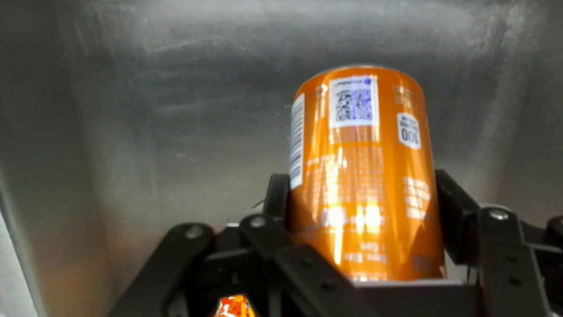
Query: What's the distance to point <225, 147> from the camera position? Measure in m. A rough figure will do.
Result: It's about 0.36 meters away.
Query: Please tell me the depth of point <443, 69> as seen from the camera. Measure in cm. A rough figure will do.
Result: It's 32 centimeters away.
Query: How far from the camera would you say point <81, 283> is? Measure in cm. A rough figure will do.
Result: Estimated at 33 centimeters.
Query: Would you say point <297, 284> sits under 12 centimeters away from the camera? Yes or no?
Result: yes
